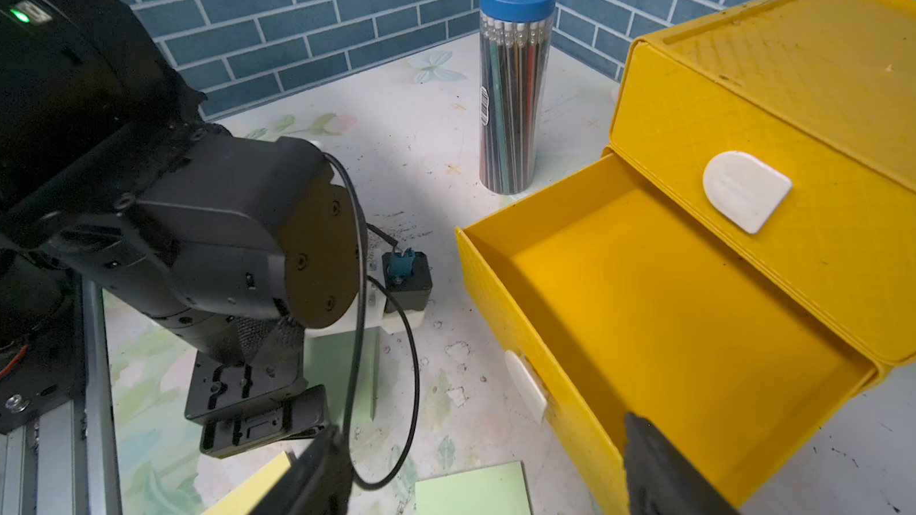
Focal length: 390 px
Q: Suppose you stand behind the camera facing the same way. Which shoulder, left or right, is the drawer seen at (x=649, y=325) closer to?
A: right
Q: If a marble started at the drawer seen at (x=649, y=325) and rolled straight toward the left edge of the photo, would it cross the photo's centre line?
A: yes
